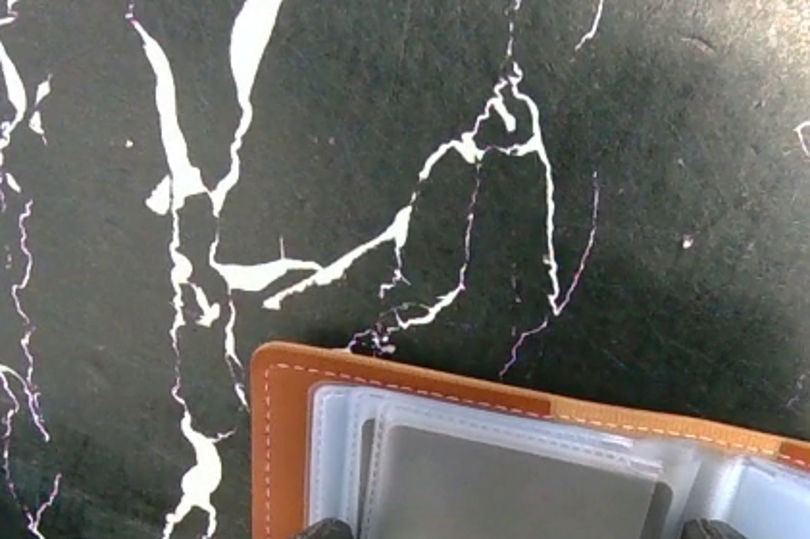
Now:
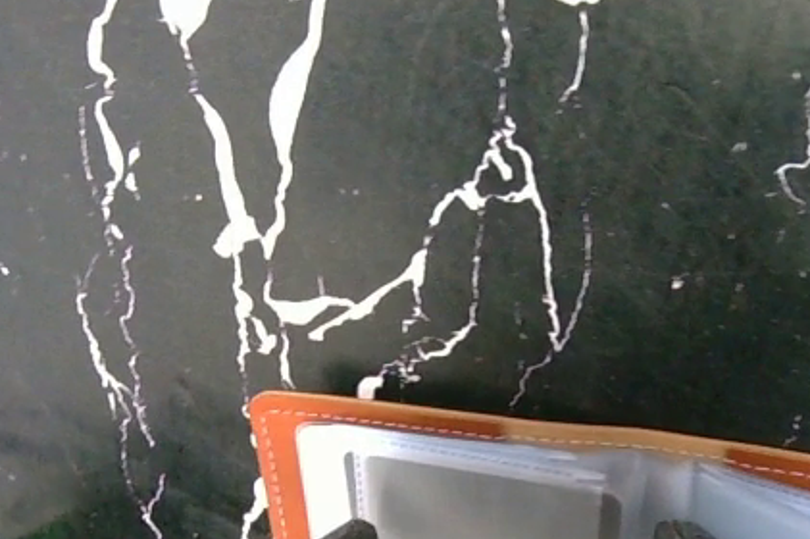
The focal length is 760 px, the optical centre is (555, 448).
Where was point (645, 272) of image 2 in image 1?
[655, 230]
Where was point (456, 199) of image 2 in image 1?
[451, 150]
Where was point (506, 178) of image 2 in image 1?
[510, 129]
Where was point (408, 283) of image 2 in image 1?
[389, 244]
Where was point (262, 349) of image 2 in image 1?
[202, 320]
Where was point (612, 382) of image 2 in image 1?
[613, 346]
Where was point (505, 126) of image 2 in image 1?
[511, 72]
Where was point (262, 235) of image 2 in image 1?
[210, 189]
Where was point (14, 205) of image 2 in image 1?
out of view
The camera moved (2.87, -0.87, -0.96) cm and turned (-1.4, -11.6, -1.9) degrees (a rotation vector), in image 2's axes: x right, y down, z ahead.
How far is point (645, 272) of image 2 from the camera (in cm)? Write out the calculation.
Match in image 1: (655, 230)
Lens distortion: small
With the camera's turn undone = (655, 230) rotated by (1.4, 11.6, 1.9) degrees = (828, 204)
Disparity in x = 828 - 645 = 183 px
Pixels from centre = 828 - 555 = 273 px
Depth = (focal length * move right - pixels from centre * move ahead) / disparity = (760 * 2.87 - 273 * (-0.96)) / 183 = (2181.2 - (-262.08)) / 183 = 2443.28 / 183 = 13.4 cm
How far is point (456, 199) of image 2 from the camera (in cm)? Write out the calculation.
Match in image 1: (451, 150)
Lens distortion: small
With the camera's turn undone = (451, 150) rotated by (1.4, 11.6, 1.9) degrees = (616, 129)
Disparity in x = 616 - 456 = 160 px
Pixels from centre = 616 - 555 = 61 px
Depth = (focal length * move right - pixels from centre * move ahead) / disparity = (760 * 2.87 - 61 * (-0.96)) / 160 = (2181.2 - (-58.56)) / 160 = 2239.76 / 160 = 14.0 cm
